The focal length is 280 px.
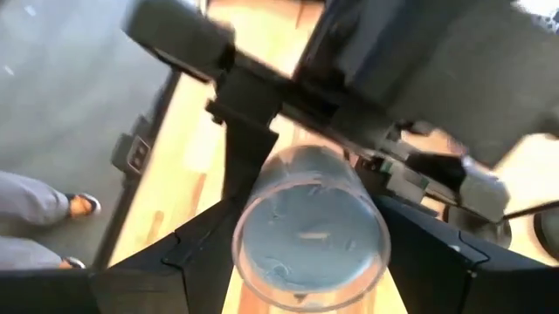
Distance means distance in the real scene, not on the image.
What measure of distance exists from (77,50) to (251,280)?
73.71 inches

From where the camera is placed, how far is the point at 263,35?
0.57 m

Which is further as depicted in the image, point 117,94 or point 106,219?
point 117,94

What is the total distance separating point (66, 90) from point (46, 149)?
0.32 meters

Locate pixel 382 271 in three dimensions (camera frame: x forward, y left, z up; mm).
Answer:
(89, -31, -36)

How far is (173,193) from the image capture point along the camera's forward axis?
1.399 feet

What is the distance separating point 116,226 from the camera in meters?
0.40

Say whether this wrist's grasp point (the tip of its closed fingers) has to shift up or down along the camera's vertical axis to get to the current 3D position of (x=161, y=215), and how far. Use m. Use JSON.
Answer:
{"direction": "down", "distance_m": 0.067}

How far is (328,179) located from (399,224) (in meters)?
0.03

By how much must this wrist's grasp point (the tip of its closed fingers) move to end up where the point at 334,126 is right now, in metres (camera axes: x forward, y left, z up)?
(0.007, -0.010, 0.031)

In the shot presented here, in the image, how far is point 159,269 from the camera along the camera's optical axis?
0.06m

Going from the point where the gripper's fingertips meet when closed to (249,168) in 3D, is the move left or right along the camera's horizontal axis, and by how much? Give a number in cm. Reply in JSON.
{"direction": "left", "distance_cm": 2.6}

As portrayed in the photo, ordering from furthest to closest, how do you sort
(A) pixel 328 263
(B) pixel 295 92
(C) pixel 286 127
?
(C) pixel 286 127 > (B) pixel 295 92 > (A) pixel 328 263

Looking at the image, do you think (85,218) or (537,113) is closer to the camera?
(537,113)

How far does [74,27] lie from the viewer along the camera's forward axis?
1549 mm

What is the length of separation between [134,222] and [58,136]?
4.001 feet

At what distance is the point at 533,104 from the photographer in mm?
68

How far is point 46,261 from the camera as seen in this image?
3.285ft

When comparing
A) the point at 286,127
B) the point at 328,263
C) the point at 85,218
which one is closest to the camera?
the point at 328,263

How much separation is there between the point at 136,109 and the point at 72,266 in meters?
0.73

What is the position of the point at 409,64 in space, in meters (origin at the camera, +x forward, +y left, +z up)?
(0.068, -0.030, 0.022)

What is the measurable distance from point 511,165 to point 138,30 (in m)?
0.40

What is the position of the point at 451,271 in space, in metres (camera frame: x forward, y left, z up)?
(0.064, -0.038, -0.026)

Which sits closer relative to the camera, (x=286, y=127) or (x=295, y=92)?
(x=295, y=92)

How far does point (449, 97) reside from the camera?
68 millimetres

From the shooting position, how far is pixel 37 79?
1392 millimetres

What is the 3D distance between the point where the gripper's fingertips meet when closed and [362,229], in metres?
0.03
